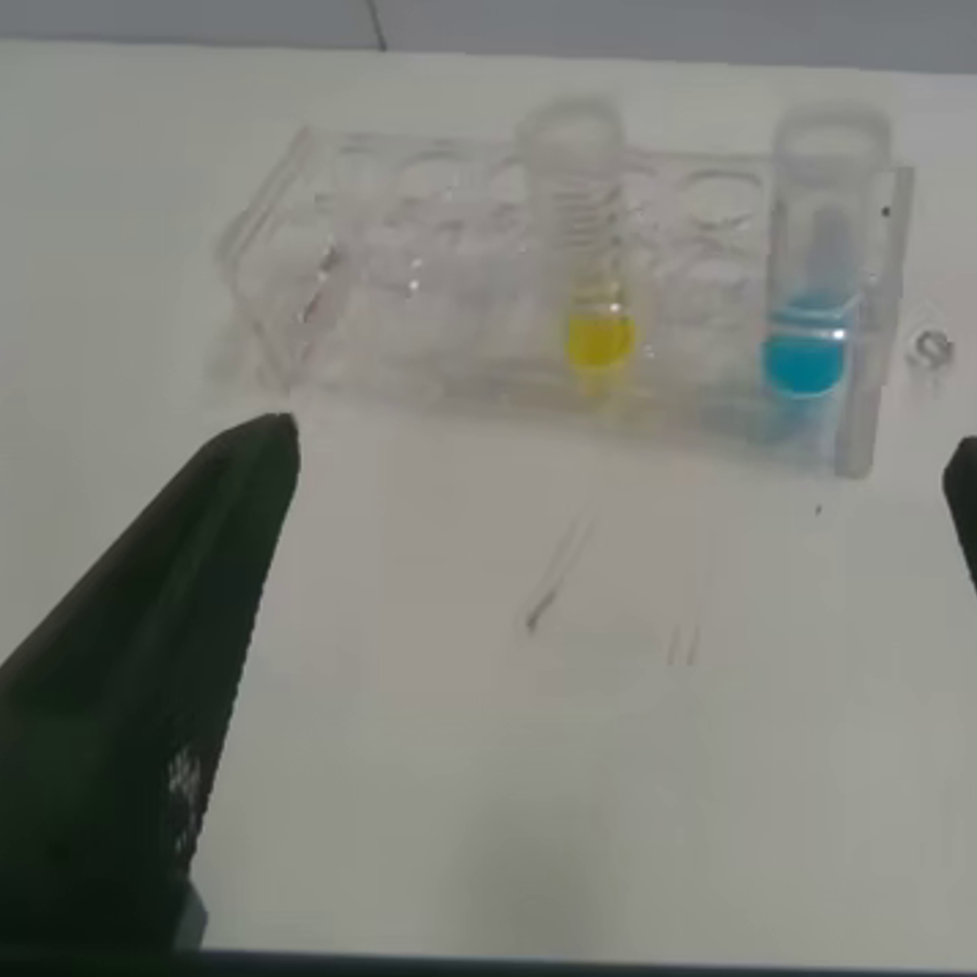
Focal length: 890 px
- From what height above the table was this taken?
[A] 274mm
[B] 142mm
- A
